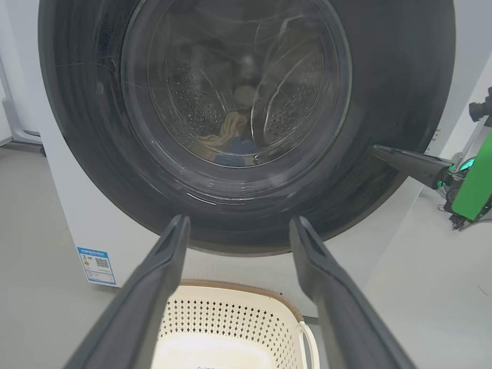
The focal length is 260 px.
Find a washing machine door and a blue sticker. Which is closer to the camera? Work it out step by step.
Washing machine door: at (85, 133), depth: about 35.4 cm
Blue sticker: at (96, 265), depth: about 55.9 cm
Compare the depths: 35.4 < 55.9
Closer to the camera: washing machine door
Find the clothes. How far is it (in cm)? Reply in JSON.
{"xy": [223, 135], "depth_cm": 41.9}
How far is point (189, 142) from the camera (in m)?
0.42
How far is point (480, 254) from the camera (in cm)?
86.0
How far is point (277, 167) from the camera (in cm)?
41.4
